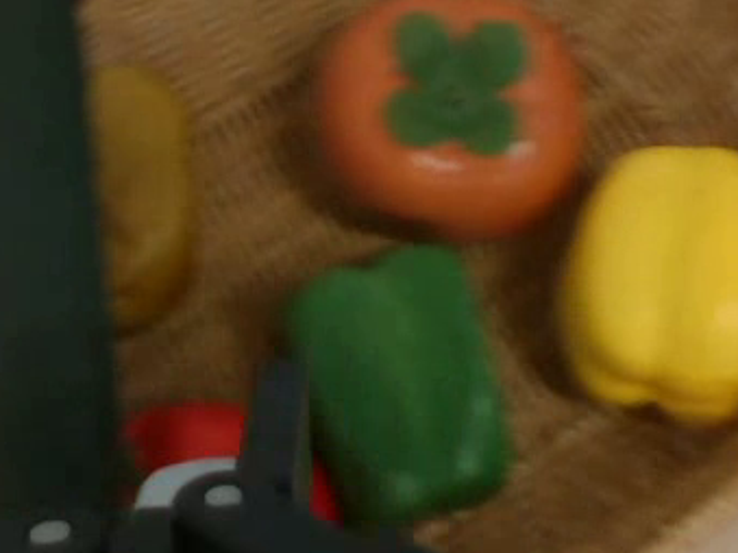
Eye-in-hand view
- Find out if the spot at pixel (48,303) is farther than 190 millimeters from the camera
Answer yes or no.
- yes
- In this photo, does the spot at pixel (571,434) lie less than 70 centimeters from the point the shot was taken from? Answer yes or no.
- yes
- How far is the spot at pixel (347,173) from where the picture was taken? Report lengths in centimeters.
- Close to 42.7 centimeters.
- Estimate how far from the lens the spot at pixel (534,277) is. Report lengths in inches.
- Approximately 18.5 inches.
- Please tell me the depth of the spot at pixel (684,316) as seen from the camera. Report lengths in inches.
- Approximately 15.5 inches.
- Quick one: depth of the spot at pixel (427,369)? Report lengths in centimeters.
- The depth is 39.3 centimeters.
